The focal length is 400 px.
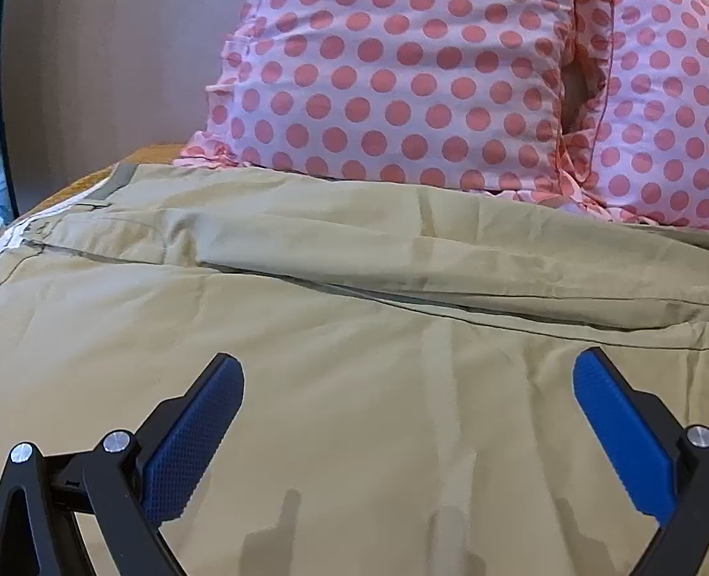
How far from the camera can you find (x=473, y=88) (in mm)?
383

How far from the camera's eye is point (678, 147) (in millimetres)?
342

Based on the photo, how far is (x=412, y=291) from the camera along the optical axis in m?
0.25

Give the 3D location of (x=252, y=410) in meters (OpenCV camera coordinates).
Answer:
(-0.049, 0.058, 0.180)

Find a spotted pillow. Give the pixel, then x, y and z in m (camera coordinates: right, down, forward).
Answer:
(403,37), at (0.047, -0.271, 0.373)

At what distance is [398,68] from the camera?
0.39 meters

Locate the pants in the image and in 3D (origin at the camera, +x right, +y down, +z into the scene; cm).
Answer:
(345,370), at (-0.5, 4.2, 20.5)

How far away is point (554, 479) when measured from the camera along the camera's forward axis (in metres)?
0.15

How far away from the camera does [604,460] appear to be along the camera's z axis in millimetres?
152

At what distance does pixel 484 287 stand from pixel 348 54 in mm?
309

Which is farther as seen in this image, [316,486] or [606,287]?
[606,287]

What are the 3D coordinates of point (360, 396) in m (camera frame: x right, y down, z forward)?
(0.002, 0.053, 0.191)

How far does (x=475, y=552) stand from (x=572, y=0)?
56.6 cm

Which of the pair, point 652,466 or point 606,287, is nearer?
point 652,466

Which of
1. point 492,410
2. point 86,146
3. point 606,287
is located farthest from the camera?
point 86,146

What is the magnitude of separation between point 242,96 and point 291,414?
38.7 centimetres

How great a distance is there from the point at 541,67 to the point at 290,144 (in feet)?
1.01

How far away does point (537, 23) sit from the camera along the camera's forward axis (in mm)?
359

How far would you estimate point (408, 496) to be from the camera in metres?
0.15
